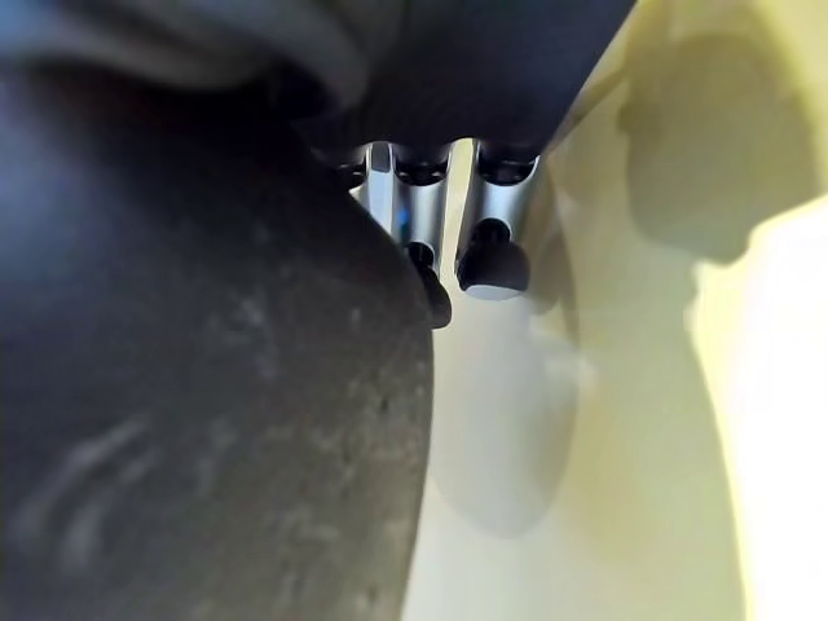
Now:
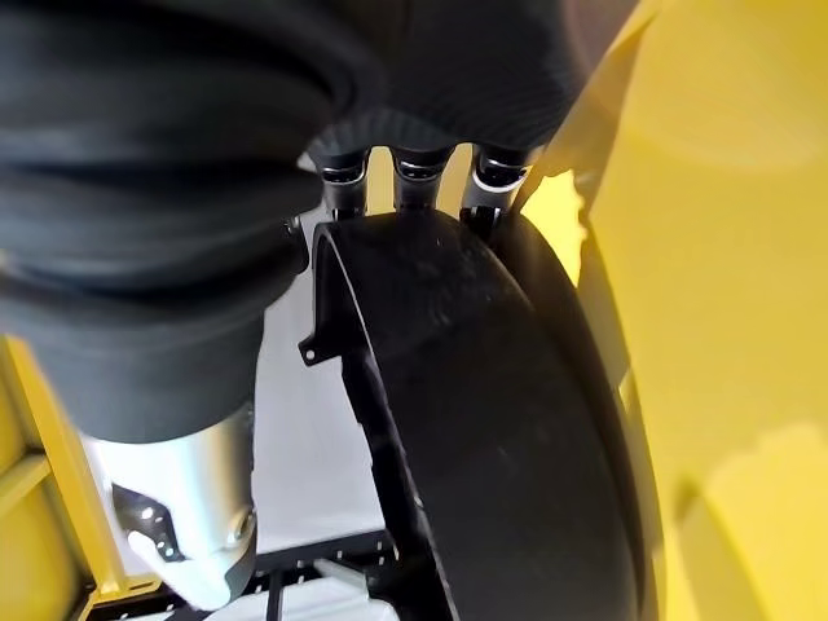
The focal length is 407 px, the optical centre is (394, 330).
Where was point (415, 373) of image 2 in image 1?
moved
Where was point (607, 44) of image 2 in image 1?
moved
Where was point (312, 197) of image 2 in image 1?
on the gripper
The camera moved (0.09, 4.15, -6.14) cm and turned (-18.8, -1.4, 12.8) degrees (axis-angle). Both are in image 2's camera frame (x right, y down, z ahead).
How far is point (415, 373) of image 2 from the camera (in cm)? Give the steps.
Match in image 1: it moved, so can't triangulate
Depth by eye ≈ 8.8 cm
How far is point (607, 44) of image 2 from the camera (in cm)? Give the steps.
Match in image 1: it moved, so can't triangulate
Depth by eye ≈ 6.5 cm
